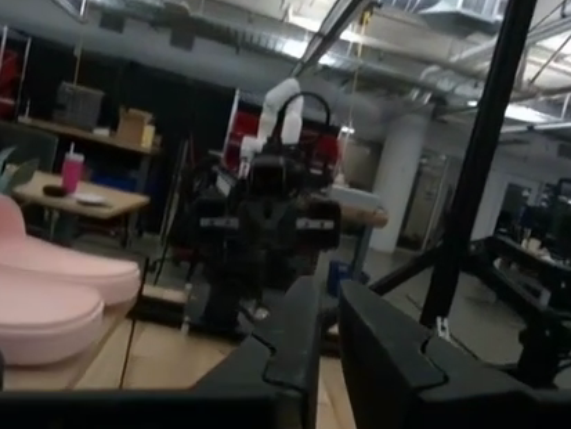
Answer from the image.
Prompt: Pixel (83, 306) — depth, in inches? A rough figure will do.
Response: Estimated at 11 in.

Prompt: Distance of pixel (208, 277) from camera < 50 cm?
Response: No.

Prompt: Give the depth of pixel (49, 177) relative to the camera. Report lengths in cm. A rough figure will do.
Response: 252 cm from the camera.

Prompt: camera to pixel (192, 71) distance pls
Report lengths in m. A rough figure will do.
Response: Around 4.81 m.

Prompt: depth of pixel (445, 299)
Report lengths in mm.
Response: 796 mm.

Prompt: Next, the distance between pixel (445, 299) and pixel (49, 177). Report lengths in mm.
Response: roughly 2389 mm

